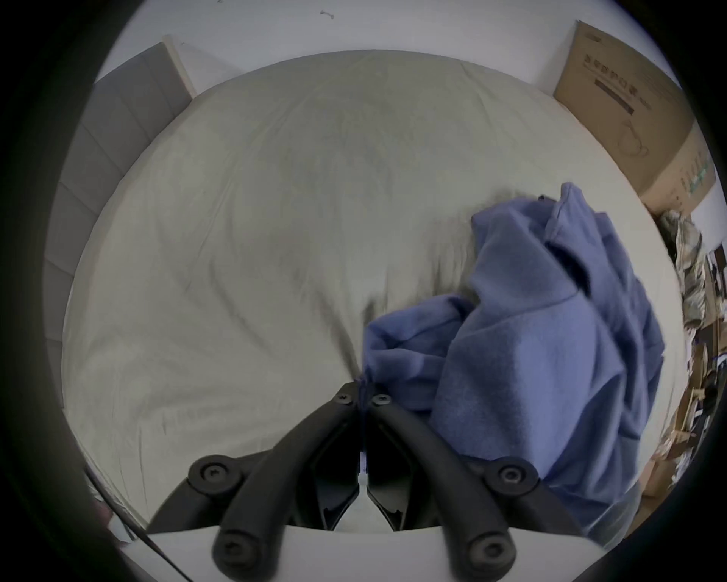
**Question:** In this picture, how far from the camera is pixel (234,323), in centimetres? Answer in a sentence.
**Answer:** Along the camera's viewing axis, pixel (234,323) is 14.0 cm out.

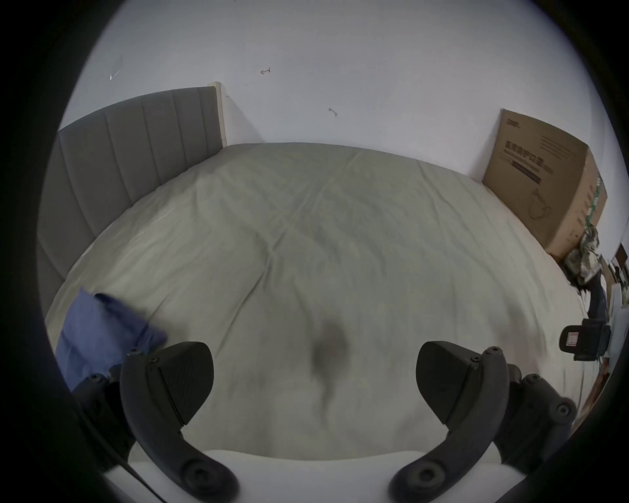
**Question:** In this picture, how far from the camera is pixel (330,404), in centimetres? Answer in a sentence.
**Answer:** Along the camera's viewing axis, pixel (330,404) is 12.6 cm out.

